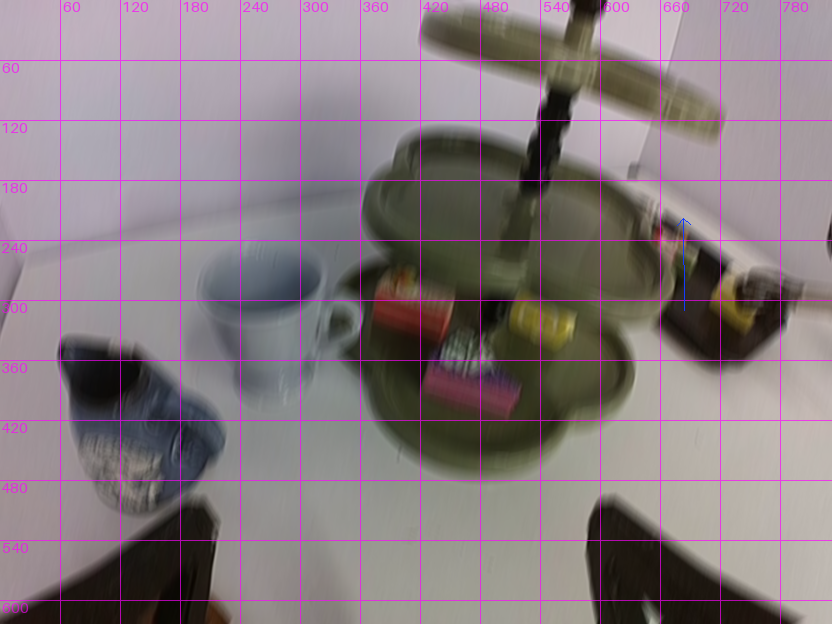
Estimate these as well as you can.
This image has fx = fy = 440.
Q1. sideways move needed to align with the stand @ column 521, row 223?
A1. 8 cm right

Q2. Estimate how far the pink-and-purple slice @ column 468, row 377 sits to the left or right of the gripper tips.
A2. 5 cm right

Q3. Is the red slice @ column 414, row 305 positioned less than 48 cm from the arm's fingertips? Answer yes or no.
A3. yes

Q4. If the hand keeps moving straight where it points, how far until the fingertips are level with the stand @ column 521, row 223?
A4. 22 cm

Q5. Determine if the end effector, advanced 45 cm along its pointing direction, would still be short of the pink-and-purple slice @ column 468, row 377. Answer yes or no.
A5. no

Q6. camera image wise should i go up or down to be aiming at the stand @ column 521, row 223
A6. up

